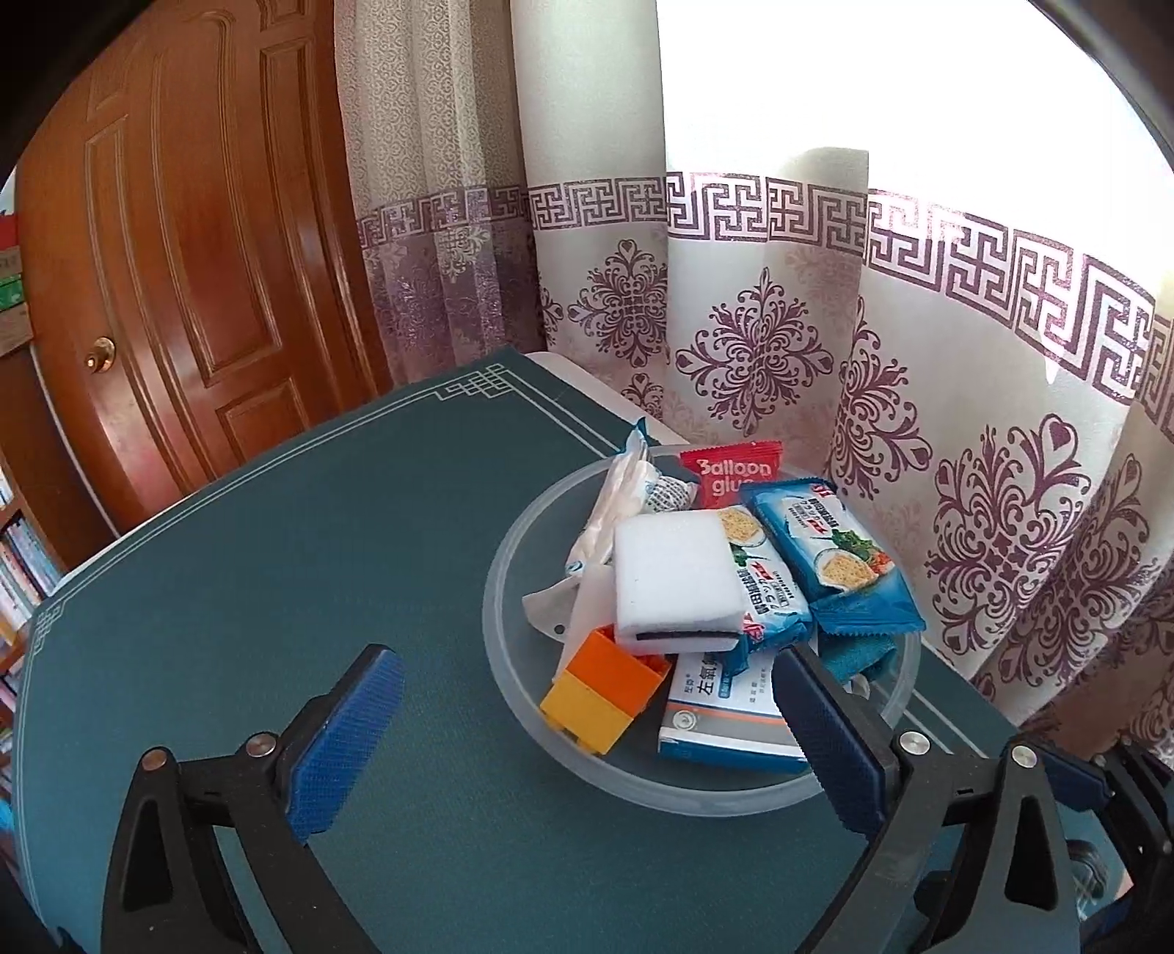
### A hand reaching in from which edge of the photo is more likely to knock the cracker packet @ 853,588, left or right?
right

### Does the cracker packet @ 853,588 fall inside the right half of the frame?
yes

